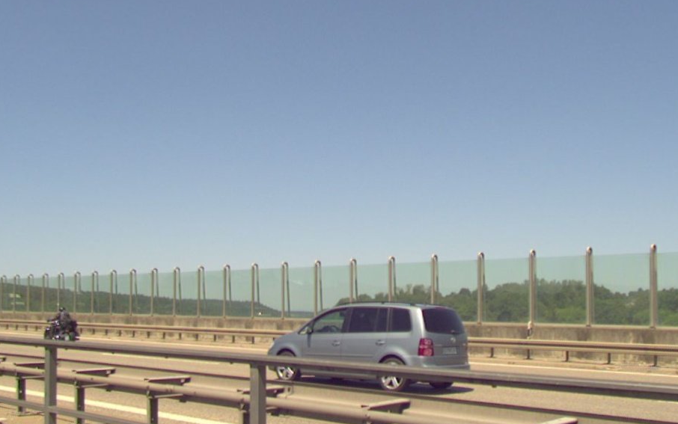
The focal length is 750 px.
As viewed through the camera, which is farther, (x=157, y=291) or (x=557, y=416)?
(x=157, y=291)

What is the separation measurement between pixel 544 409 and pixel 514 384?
59 cm

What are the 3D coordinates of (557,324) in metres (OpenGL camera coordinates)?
(3.37, -1.69, -11.47)

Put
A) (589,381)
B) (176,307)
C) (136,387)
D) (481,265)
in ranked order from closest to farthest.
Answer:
(136,387) < (589,381) < (481,265) < (176,307)

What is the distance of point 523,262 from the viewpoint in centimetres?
2573

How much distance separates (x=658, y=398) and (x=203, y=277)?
26.9 m

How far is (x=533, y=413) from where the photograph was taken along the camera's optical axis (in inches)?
426

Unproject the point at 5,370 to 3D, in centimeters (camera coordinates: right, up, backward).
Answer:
(-399, -185, -874)

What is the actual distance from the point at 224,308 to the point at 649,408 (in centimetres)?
2579

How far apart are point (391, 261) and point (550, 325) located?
18.1m

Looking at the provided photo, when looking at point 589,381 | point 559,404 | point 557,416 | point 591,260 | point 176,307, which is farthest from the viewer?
point 176,307

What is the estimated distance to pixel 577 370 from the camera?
1131cm

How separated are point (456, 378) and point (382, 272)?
55.9ft

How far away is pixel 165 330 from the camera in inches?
1437

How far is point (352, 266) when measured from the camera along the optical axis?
30634 mm

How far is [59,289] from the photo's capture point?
4619cm

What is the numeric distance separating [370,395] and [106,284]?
32468 mm

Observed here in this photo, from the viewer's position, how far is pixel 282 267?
33013mm

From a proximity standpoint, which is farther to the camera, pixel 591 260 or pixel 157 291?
pixel 157 291

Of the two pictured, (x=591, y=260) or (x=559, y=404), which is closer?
(x=559, y=404)

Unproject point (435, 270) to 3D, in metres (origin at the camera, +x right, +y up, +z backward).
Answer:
(3.63, -2.15, -28.06)

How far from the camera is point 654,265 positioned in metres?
22.8

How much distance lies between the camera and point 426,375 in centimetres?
1269
